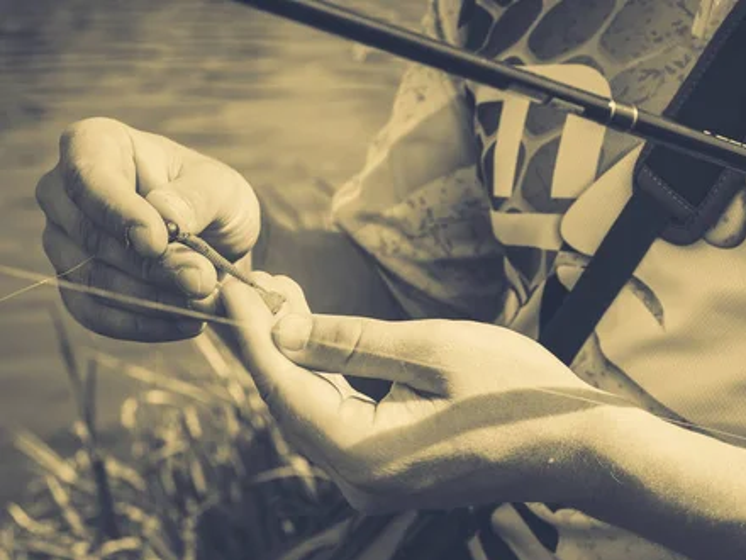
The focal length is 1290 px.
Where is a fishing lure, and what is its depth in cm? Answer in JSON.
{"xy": [224, 265], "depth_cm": 49.8}
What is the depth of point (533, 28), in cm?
61.7
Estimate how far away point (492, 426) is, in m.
0.512
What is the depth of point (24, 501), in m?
0.544
